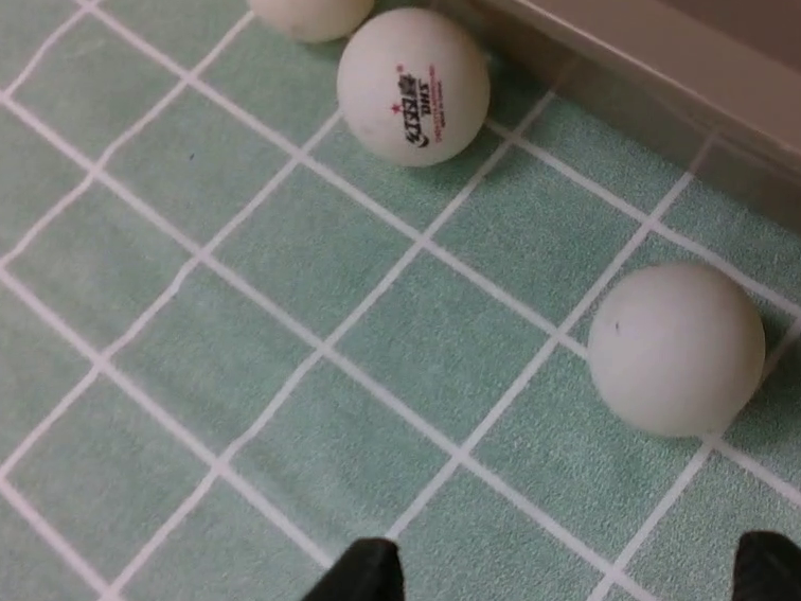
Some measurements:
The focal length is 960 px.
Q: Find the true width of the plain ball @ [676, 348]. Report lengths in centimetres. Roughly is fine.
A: Roughly 4cm.
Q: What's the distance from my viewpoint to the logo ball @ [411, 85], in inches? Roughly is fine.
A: Roughly 9in.
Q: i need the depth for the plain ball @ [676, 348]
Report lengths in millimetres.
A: Roughly 204mm.
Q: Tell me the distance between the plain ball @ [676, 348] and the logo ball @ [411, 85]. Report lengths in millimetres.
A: Roughly 96mm.
